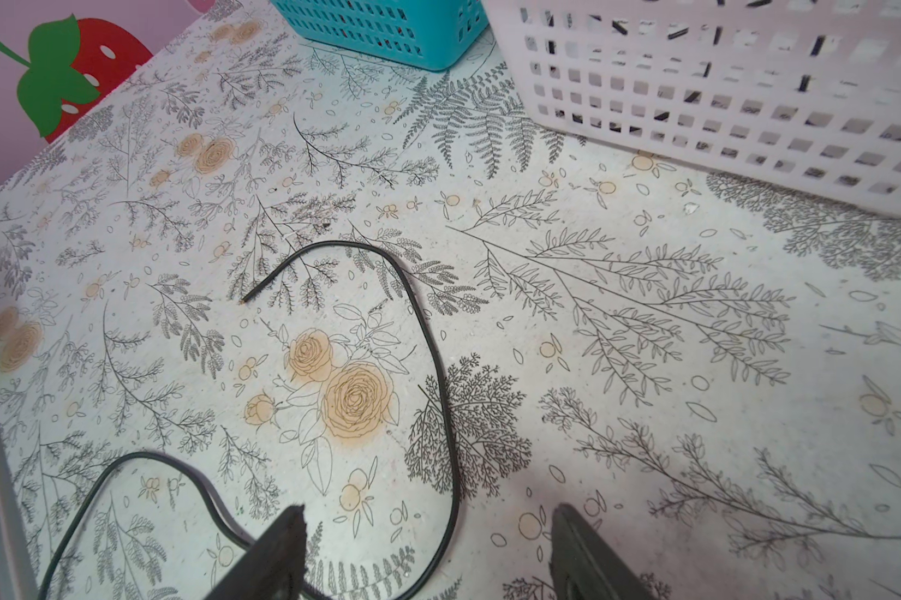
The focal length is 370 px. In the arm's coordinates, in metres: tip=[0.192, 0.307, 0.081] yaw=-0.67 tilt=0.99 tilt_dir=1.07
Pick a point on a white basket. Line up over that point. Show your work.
White basket: pixel (807, 96)
Where the gripper would land: (466, 529)
Gap right in the picture ≈ 0.139 m
Gap up in the picture ≈ 0.123 m
Picture right, in the arm's axes = (cos(yaw), sin(yaw)) = (cos(-0.67), sin(-0.67)) = (0.784, -0.621)
Picture up, in the arm's axes = (-sin(yaw), cos(yaw)) = (0.621, 0.784)
Move = gap right · picture right + gap up · picture up = 0.139 · (0.784, -0.621) + 0.123 · (0.621, 0.784) = (0.185, 0.010) m
New position = tip + move = (0.192, 0.307) + (0.185, 0.010) = (0.377, 0.317) m
Distance to move = √(0.185² + 0.010²) = 0.185 m
Lined up before moving (within 0.02 m)? 0.185 ≥ 0.02, so no
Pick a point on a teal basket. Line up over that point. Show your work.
Teal basket: pixel (418, 33)
Where the gripper would land: (466, 529)
Gap right in the picture ≈ -0.008 m
Gap up in the picture ≈ 0.281 m
Picture right, in the arm's axes = (cos(yaw), sin(yaw)) = (cos(-0.67), sin(-0.67)) = (0.784, -0.621)
Picture up, in the arm's axes = (-sin(yaw), cos(yaw)) = (0.621, 0.784)
Move = gap right · picture right + gap up · picture up = -0.008 · (0.784, -0.621) + 0.281 · (0.621, 0.784) = (0.168, 0.225) m
New position = tip + move = (0.192, 0.307) + (0.168, 0.225) = (0.360, 0.532) m
Distance to move = √(0.168² + 0.225²) = 0.281 m
Lined up before moving (within 0.02 m)? 0.281 ≥ 0.02, so no
